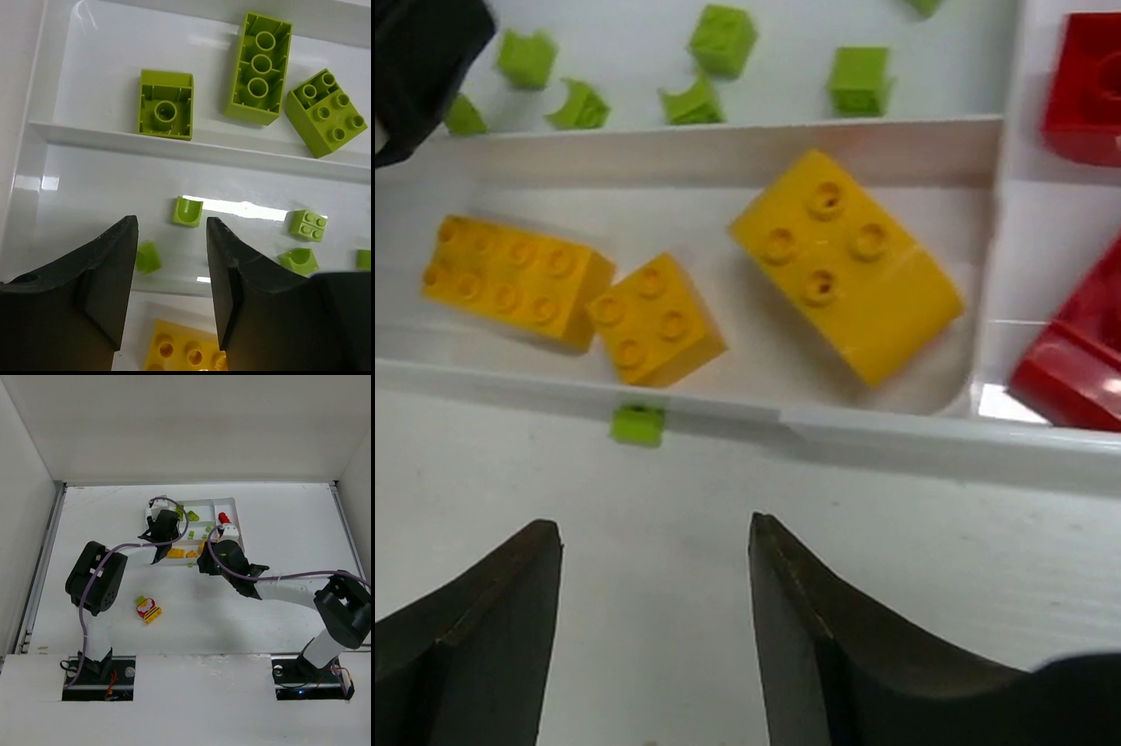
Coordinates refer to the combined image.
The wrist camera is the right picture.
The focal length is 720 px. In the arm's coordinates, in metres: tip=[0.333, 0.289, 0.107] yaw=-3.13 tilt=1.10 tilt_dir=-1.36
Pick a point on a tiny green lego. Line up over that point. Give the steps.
Tiny green lego: pixel (638, 423)
Where the gripper would land: (759, 546)
Error right in the picture ≈ -0.038 m
Error up in the picture ≈ 0.040 m
Picture right, in the arm's axes = (cos(yaw), sin(yaw)) = (cos(-3.13), sin(-3.13)) = (-1.000, -0.012)
Picture up, in the arm's axes = (-sin(yaw), cos(yaw)) = (0.012, -1.000)
Move = error right * picture right + error up * picture up = -0.038 * (-1.000, -0.012) + 0.040 * (0.012, -1.000) = (0.038, -0.040) m
New position = tip + move = (0.333, 0.289) + (0.038, -0.040) = (0.371, 0.249) m
Length of the move = sqrt(0.038^2 + (-0.040)^2) = 0.055 m
Lined up before moving (within 0.02 m)? 0.055 >= 0.02, so no
